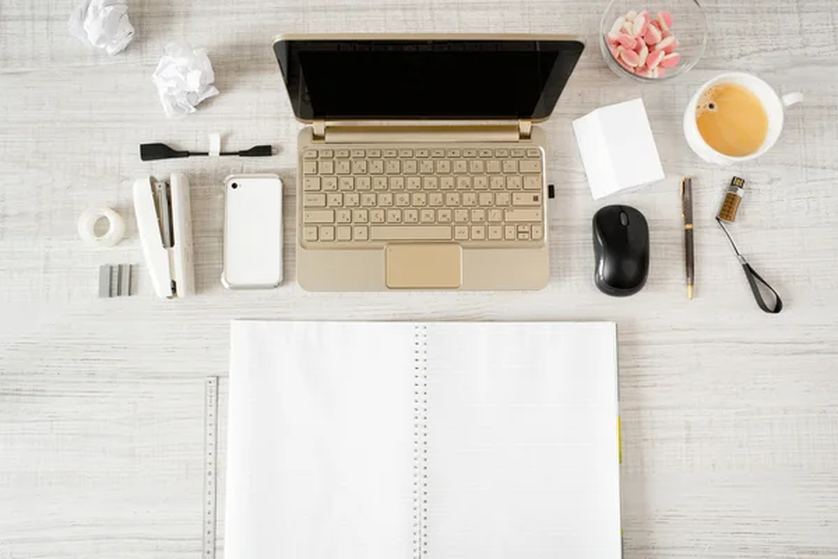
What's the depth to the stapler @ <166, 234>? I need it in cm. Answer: Maybe 78.8 centimeters.
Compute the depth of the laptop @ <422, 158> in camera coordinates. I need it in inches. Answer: Looks like 31.6 inches.
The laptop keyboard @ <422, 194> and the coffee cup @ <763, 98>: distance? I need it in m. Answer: Looks like 0.365 meters.
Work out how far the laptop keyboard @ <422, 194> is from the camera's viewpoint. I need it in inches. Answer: I'd estimate 31.4 inches.
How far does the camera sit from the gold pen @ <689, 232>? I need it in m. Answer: It's roughly 0.813 meters from the lens.
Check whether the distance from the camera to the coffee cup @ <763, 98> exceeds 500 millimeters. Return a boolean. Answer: true
